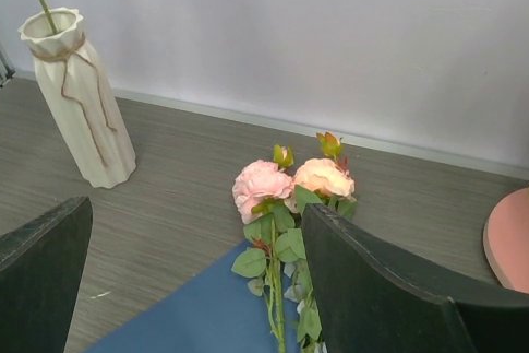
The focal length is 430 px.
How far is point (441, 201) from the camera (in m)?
0.523
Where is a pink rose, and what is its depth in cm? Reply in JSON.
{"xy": [260, 181], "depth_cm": 48.6}
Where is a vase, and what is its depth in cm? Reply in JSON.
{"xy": [71, 75], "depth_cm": 47.2}
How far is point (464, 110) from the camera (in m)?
0.541
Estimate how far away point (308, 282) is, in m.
0.440
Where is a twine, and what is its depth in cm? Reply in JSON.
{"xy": [63, 56], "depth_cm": 45.9}
